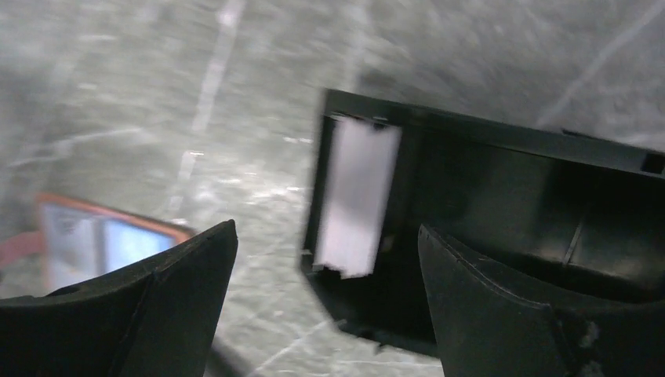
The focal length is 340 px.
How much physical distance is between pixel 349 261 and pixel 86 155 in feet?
0.810

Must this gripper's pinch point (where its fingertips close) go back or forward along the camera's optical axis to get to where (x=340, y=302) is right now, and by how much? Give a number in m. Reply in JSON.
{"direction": "forward", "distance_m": 0.039}

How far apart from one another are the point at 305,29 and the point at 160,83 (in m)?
0.118

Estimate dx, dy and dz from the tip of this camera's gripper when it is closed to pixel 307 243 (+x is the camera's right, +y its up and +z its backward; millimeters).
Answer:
(-13, -16, -58)

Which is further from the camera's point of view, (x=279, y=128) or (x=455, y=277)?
(x=279, y=128)

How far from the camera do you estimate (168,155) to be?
0.266m

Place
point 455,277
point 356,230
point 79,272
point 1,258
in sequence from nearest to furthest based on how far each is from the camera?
point 455,277, point 356,230, point 79,272, point 1,258

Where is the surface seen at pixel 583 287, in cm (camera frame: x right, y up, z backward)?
(15.7, -6.5, -21.6)

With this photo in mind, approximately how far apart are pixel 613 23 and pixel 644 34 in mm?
16

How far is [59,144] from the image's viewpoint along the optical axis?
28.7cm

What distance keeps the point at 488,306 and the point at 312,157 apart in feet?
0.575

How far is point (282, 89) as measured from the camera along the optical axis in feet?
0.759

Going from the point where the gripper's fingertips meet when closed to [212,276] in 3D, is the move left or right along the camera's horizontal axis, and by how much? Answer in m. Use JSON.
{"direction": "left", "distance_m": 0.039}

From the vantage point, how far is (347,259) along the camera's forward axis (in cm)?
19.1

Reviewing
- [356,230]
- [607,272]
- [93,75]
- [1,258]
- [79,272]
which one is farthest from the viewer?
[1,258]

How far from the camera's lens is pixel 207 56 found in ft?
0.779

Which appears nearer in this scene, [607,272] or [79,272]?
[607,272]

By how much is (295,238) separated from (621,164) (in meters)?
0.198

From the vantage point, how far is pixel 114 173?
0.925 ft

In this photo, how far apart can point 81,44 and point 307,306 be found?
0.877ft

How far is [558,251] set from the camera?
0.708 feet

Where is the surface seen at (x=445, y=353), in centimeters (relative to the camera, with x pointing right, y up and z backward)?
(3.5, -5.4, -10.9)

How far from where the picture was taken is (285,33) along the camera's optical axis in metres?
0.221

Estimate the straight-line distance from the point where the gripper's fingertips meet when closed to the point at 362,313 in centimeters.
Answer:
6.2

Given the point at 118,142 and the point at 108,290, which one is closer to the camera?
the point at 108,290

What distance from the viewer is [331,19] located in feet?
0.698

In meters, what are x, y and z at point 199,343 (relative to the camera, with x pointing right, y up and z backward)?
(-0.046, -0.051, -0.111)
